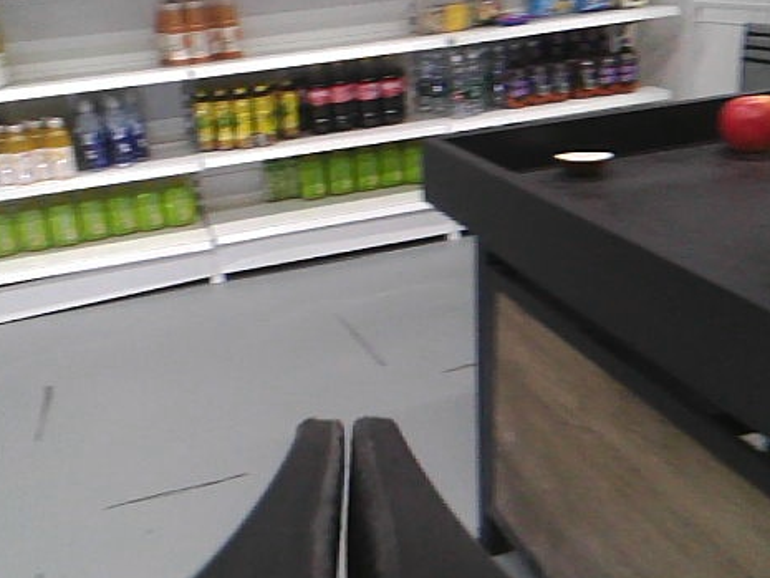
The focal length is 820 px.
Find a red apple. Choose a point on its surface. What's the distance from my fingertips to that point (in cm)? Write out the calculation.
Where the fingertips would meet: at (345, 480), depth ≈ 12.0 cm
Red apple: at (752, 121), depth ≈ 125.9 cm
Forward = object depth − fingertip depth = 125.9 − 12.0 = 113.9 cm
Right of the fingertips ≈ 62.3 cm
Down from the fingertips ≈ -26.6 cm
Straight-line distance = √(forward² + right² + down²) = √(113.9² + 62.3² + (-26.6)²) = 132.5 cm
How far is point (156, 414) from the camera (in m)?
2.05
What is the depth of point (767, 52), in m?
2.44
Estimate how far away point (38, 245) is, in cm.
285.8
